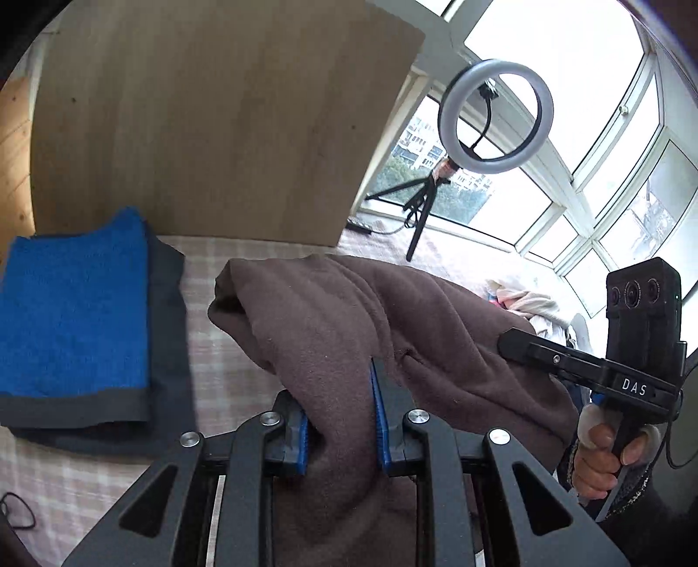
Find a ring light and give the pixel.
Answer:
(497, 114)

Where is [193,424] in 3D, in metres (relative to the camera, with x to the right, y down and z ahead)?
(-0.139, 0.121, 0.200)

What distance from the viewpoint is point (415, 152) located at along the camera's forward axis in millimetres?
564

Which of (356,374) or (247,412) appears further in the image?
(247,412)

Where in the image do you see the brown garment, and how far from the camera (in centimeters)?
(349,332), 10.4 centimeters

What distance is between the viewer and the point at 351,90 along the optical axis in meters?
0.310

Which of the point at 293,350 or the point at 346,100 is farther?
the point at 346,100

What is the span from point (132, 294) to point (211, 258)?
0.140m

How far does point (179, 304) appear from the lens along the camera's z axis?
9.80 inches

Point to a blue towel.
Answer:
[74,314]

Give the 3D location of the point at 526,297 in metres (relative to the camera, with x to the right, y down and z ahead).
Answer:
(0.402, 0.006, 0.489)

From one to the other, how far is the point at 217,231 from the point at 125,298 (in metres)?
0.212

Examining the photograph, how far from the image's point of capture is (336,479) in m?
0.072

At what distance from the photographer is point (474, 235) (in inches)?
32.32

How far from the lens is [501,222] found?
0.880 meters

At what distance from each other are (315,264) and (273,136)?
0.962 feet

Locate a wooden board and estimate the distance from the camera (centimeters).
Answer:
(210, 118), 26.9 centimeters

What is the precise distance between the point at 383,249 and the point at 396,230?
0.103 meters

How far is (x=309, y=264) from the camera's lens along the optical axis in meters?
0.135

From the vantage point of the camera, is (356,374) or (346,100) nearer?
(356,374)

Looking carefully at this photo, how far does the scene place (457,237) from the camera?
2.476 ft
